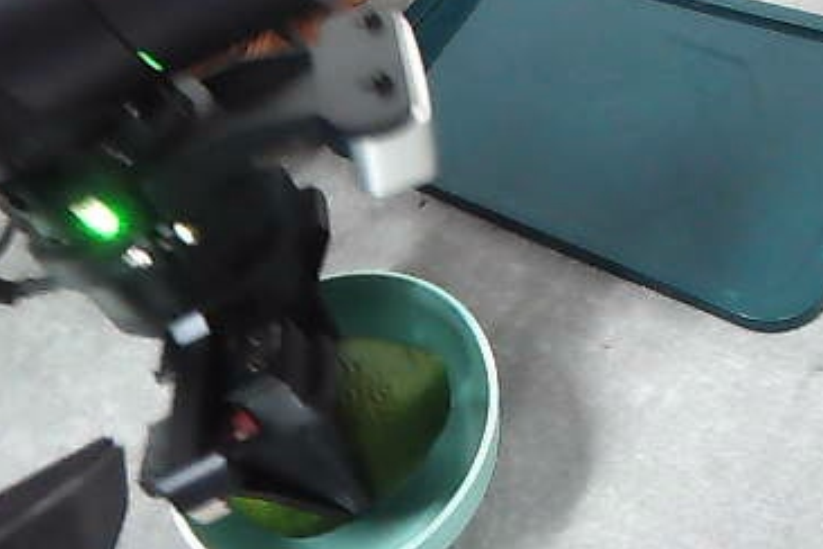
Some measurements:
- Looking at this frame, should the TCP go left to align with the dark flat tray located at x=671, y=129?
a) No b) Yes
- a
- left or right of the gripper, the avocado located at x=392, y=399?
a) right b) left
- b
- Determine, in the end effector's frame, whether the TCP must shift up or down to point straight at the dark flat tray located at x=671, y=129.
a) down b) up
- a
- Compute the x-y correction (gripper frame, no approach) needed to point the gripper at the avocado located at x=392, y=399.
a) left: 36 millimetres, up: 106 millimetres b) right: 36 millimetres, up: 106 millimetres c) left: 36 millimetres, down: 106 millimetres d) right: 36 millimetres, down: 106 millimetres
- c
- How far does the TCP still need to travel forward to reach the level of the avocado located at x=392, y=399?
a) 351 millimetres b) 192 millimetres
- b
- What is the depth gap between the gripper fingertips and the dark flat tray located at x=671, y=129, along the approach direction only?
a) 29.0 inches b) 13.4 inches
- b
